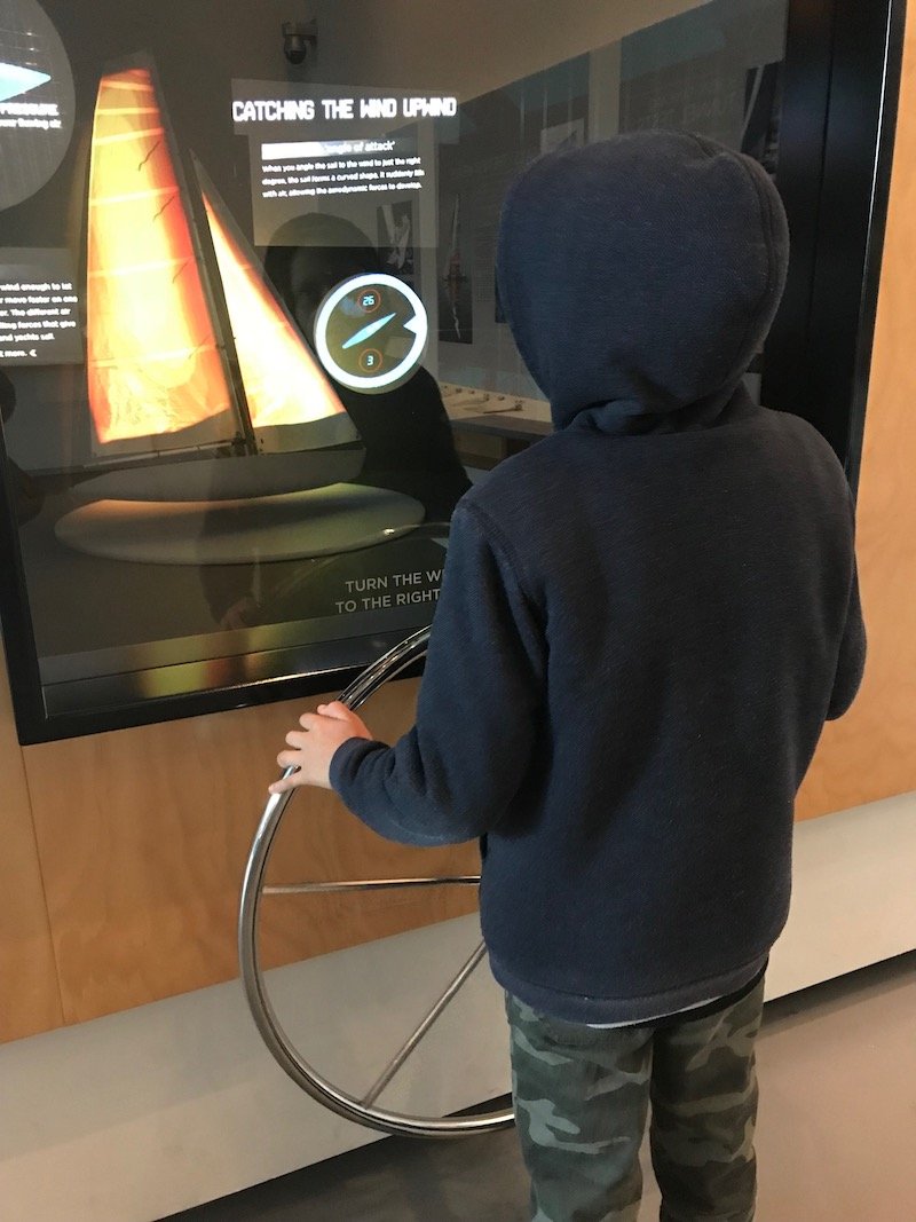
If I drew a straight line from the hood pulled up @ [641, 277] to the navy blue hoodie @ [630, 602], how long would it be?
They're about 0.26 meters apart.

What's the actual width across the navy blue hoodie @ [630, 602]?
Probably around 0.34 meters.

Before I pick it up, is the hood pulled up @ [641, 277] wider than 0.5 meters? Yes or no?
no

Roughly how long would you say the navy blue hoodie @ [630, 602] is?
Best guess, 0.72 meters.

